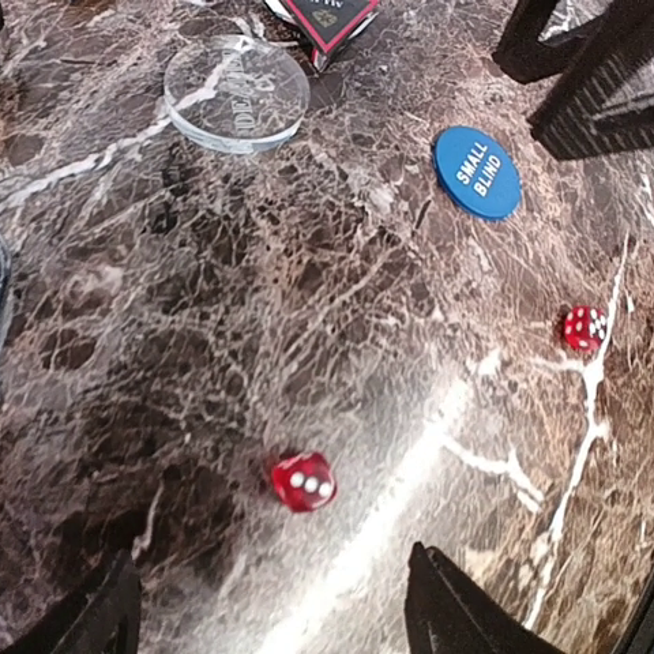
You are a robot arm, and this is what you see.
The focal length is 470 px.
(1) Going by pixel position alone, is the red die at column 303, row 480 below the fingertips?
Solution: no
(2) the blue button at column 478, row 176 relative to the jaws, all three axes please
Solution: 9.5 cm right, 7.3 cm up and 14.0 cm forward
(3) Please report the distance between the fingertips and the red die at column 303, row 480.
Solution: roughly 4.6 cm
